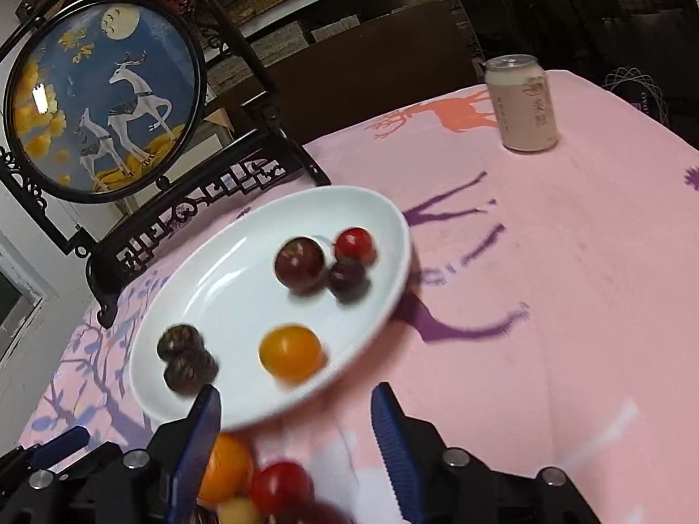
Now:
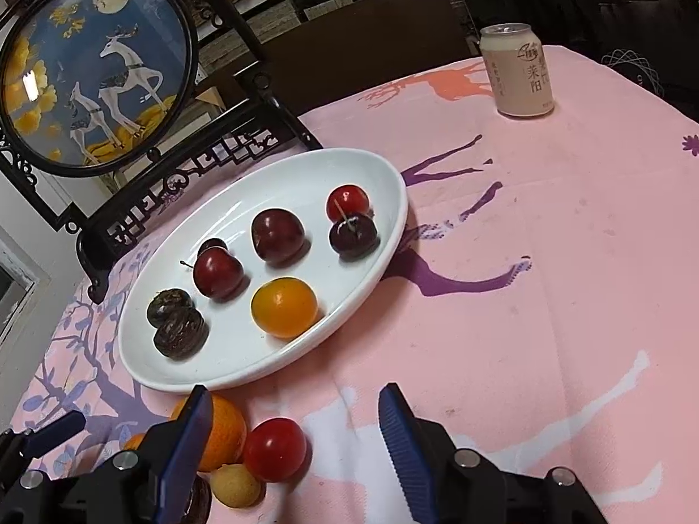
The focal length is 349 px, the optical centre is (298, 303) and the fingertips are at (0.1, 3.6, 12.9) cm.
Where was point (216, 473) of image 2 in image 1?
[224, 505]
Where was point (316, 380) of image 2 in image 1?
[320, 423]
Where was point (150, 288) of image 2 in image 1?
[160, 321]
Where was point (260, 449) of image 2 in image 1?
[266, 487]
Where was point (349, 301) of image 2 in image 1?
[353, 347]
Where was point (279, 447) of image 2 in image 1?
[283, 485]
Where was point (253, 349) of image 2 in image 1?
[260, 391]
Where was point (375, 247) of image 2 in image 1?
[379, 292]
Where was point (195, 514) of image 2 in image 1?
out of view
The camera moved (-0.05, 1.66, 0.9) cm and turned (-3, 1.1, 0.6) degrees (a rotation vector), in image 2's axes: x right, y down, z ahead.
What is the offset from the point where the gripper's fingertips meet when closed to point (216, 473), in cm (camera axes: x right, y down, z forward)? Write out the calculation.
In image 1: (224, 505)
Lens distortion: too large to triangulate
Estimated depth ≈ 15.9 cm
Right of the camera ≈ -4.2 cm
Down from the camera ≈ 8.7 cm
Offset = (right, down, depth) - fingertips = (-4.2, 8.7, 15.9) - (0.1, 3.6, 12.9) = (-4.3, 5.1, 3.0) cm
Between the fingers? no
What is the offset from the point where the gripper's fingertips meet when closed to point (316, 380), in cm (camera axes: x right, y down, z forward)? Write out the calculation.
In image 1: (320, 423)
Lens distortion: too large to triangulate
Estimated depth ≈ 18.9 cm
Right of the camera = (x - centre x) × depth / focal length = (316 - 298) × 18.9 / 349 = 1.0 cm
Down from the camera = (y - centre y) × depth / focal length = (380 - 303) × 18.9 / 349 = 4.2 cm
Offset = (right, down, depth) - fingertips = (1.0, 4.2, 18.9) - (0.1, 3.6, 12.9) = (0.9, 0.6, 6.0) cm
Between the fingers? no
